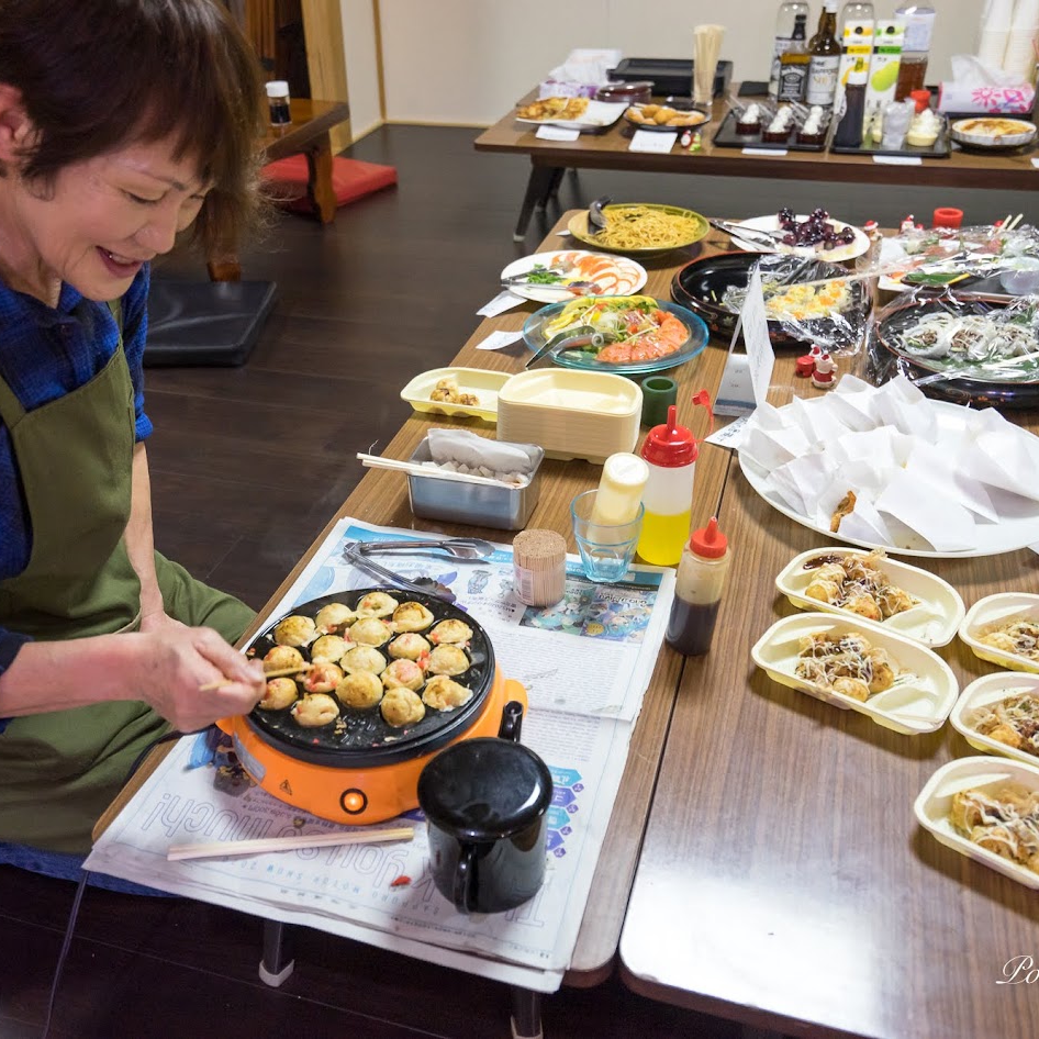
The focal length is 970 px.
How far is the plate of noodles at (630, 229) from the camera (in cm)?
235.5
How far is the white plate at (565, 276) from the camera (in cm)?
209.6
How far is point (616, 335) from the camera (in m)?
1.77
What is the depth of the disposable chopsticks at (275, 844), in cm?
93.8
